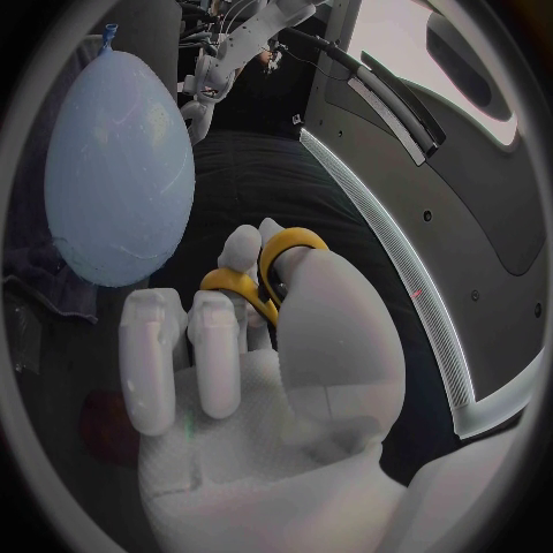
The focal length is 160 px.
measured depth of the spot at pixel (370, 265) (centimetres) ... 103.9
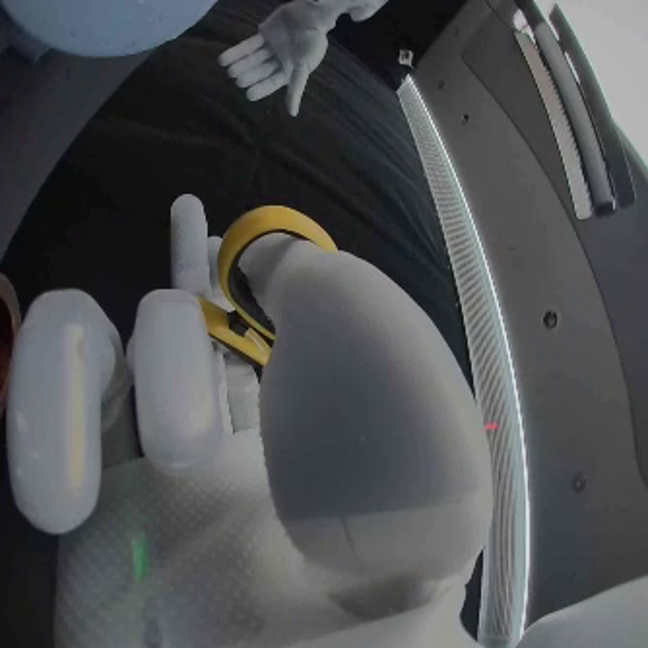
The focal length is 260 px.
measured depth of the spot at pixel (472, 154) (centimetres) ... 148.8
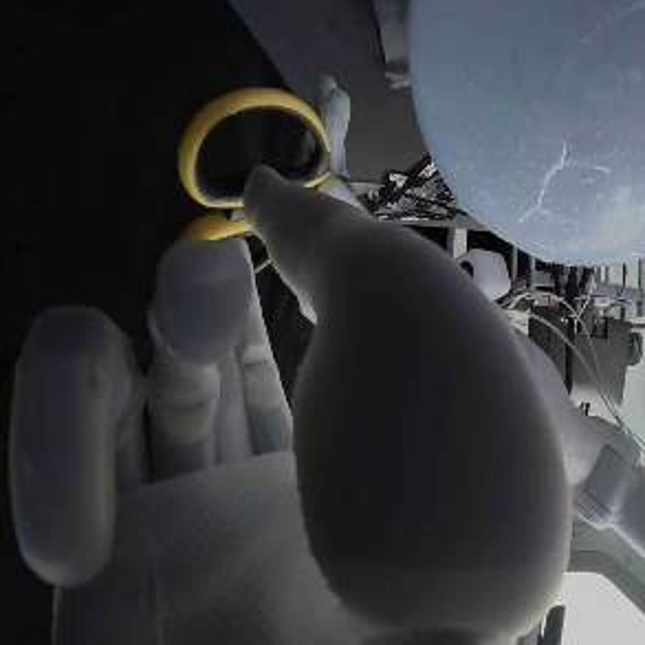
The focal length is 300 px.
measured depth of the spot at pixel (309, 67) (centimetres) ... 27.2
